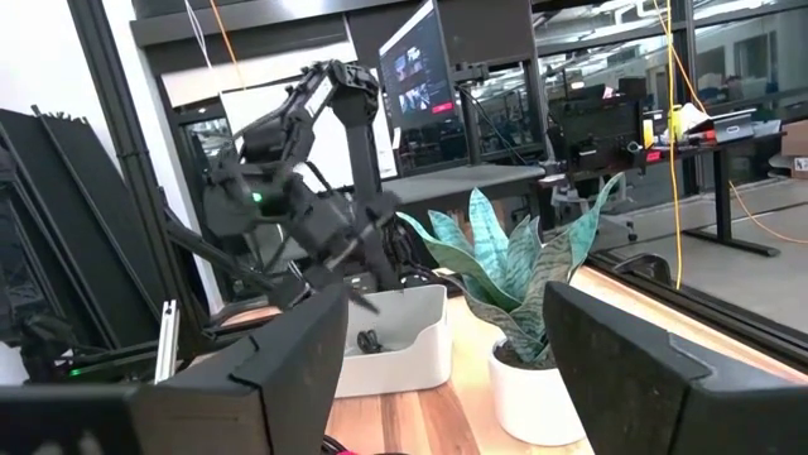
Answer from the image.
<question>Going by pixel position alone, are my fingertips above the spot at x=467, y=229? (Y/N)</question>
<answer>N</answer>
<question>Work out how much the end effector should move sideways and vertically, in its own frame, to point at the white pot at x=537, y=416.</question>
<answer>Right 0.100 m / down 0.229 m</answer>
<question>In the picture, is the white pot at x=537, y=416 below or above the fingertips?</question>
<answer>Below</answer>
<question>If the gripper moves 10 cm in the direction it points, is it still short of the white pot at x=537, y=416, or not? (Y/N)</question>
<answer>Y</answer>
